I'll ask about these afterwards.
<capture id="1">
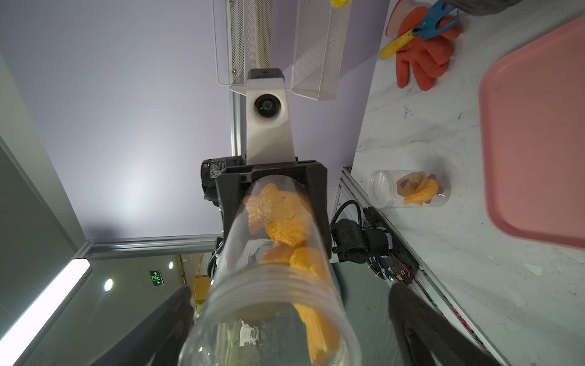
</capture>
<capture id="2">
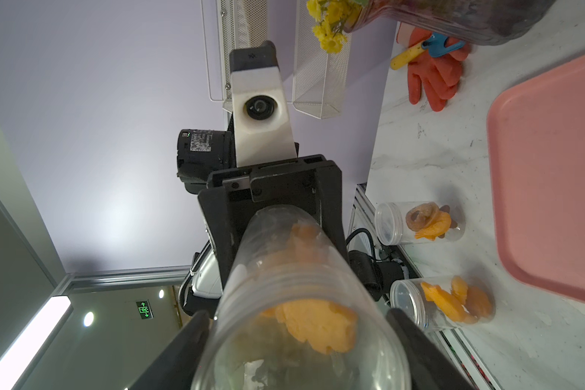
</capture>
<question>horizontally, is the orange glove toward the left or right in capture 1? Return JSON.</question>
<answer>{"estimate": "right"}</answer>
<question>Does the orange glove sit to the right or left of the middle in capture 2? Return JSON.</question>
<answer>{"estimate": "right"}</answer>
